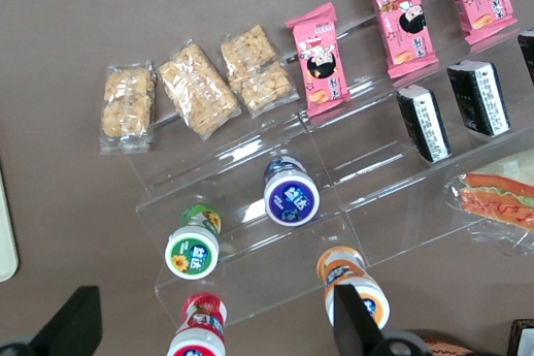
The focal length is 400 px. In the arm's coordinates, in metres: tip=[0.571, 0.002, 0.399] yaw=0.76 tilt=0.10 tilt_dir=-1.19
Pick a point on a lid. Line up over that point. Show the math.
Lid: pixel (192, 249)
Where the gripper would land: (250, 126)
Error right in the picture ≈ -0.058 m
Error up in the picture ≈ -0.101 m
Picture right, in the arm's axes = (cos(yaw), sin(yaw)) = (cos(0.76), sin(0.76)) = (0.725, 0.689)
Picture up, in the arm's axes = (-sin(yaw), cos(yaw)) = (-0.689, 0.725)
Move = error right × picture right + error up × picture up = -0.058 × (0.725, 0.689) + (-0.101) × (-0.689, 0.725) = (0.028, -0.113) m
Target = tip + move = (0.571, 0.002) + (0.028, -0.113) = (0.599, -0.111) m
Distance to move = √(0.028² + (-0.113)²) = 0.116 m
Lined up before the move (within 0.02 m)? 0.116 ≥ 0.02, so no
